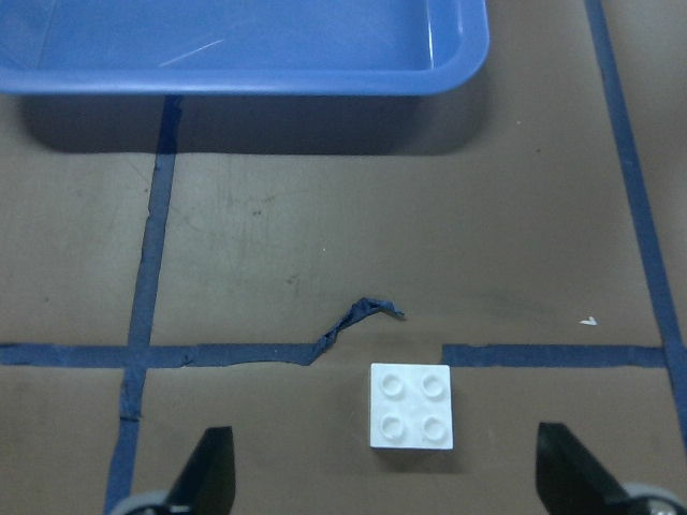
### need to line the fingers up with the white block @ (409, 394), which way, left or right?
I'm going with right.

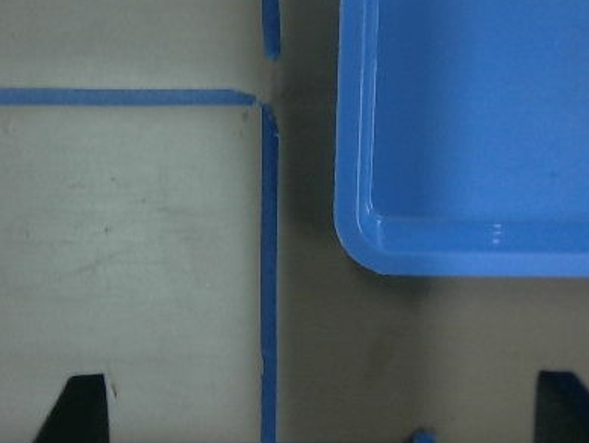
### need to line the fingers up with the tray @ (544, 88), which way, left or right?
I'm going with right.

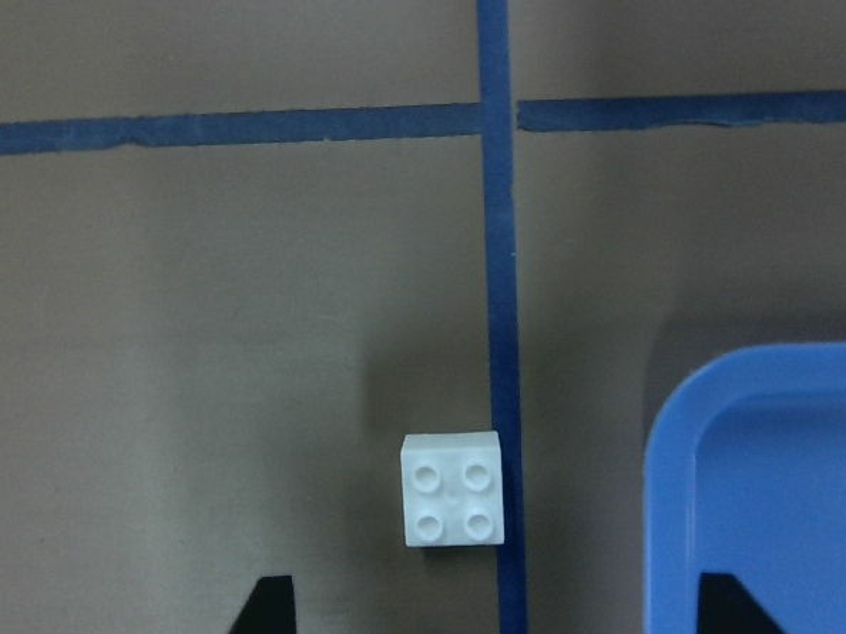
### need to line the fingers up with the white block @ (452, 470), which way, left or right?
I'm going with left.

